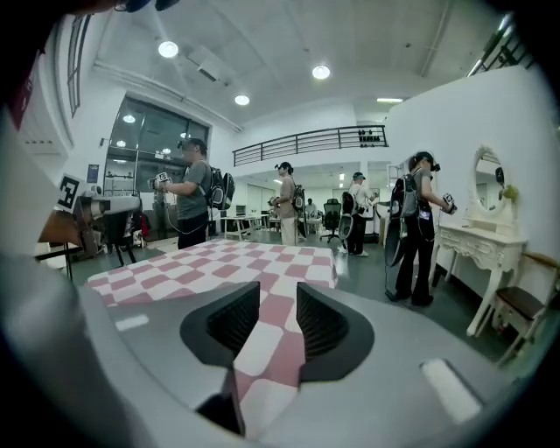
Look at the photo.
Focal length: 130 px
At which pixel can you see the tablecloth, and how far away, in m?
(219, 263), 0.45 m
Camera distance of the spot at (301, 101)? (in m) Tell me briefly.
I'd say 4.10 m.
